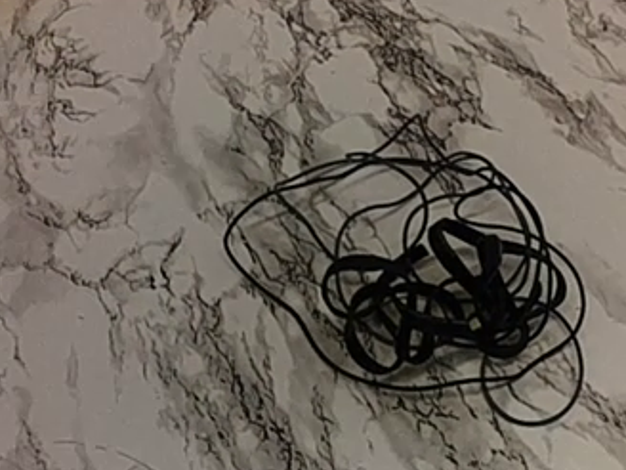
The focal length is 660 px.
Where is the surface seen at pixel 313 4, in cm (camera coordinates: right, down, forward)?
(-0.1, -14.8, 40.8)

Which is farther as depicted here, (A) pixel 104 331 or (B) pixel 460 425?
(A) pixel 104 331

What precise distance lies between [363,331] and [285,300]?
38 mm

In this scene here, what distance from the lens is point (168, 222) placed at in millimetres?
315

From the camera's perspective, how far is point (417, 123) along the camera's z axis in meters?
0.35

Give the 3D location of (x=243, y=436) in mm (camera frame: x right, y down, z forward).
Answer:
(-29, 80, 255)

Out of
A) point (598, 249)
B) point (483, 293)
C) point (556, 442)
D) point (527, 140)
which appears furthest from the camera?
point (527, 140)

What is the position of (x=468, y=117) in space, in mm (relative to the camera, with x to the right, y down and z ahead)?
(84, -65, 348)

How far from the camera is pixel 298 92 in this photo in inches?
14.24

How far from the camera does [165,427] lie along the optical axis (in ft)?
0.85

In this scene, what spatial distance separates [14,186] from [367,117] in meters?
0.20

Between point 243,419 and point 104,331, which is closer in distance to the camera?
point 243,419

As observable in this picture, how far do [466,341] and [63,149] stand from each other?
0.23m

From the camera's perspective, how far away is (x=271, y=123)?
0.35 m

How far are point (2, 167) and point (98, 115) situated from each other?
2.43 inches

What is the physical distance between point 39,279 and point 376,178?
0.17 m

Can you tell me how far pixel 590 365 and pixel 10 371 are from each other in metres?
0.26

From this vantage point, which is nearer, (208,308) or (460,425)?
(460,425)

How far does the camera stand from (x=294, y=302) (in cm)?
28.9

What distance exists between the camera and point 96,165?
1.111ft

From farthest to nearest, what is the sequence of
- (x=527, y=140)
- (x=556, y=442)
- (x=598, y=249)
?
(x=527, y=140) > (x=598, y=249) > (x=556, y=442)

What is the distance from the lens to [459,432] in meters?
0.25

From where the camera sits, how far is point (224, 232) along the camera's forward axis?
0.31 metres
